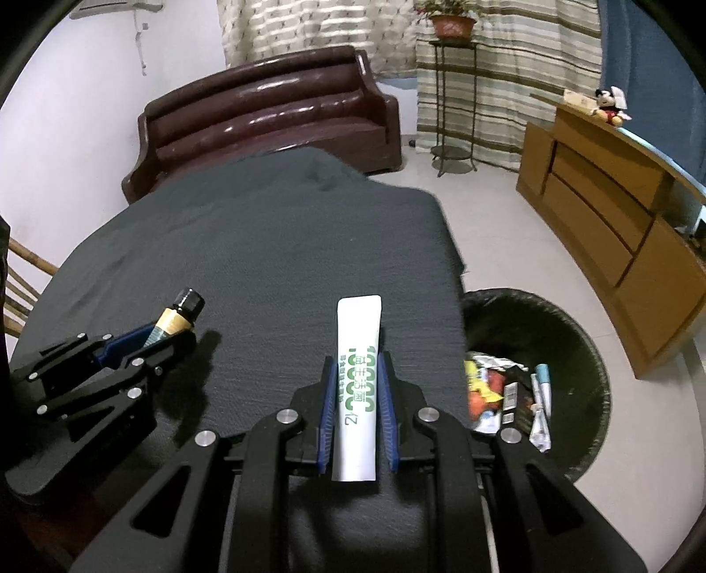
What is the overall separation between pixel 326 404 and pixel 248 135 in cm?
203.7

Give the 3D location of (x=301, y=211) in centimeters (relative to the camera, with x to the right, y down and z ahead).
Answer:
(-5.7, -8.8, 26.5)

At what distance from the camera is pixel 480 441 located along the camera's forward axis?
0.07m

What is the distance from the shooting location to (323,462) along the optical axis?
63mm

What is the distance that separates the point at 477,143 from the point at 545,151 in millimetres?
717

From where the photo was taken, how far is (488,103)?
132.2 cm

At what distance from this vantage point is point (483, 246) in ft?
3.57

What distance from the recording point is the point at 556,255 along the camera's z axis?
996mm

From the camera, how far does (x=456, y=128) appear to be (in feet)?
5.14

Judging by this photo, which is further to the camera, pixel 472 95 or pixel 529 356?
pixel 472 95

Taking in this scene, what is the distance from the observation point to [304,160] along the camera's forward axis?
435mm

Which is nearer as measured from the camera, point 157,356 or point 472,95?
point 157,356

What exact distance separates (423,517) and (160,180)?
212.8 cm

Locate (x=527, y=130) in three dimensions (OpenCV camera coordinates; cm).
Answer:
(93.3, -92.0, 106.0)

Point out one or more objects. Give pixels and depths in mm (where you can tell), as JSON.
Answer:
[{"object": "black trash bin", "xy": [582, 348], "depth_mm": 237}, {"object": "brown leather sofa", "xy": [273, 128], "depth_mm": 1578}, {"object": "plant stand", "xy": [452, 153], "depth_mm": 1556}, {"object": "wooden sideboard", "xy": [617, 220]}, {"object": "bottle", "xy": [178, 315], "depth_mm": 138}, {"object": "white tube", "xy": [358, 352], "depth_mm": 123}]

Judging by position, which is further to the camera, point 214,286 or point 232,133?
point 232,133

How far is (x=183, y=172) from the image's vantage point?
4.519 feet

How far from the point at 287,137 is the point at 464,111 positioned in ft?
3.99
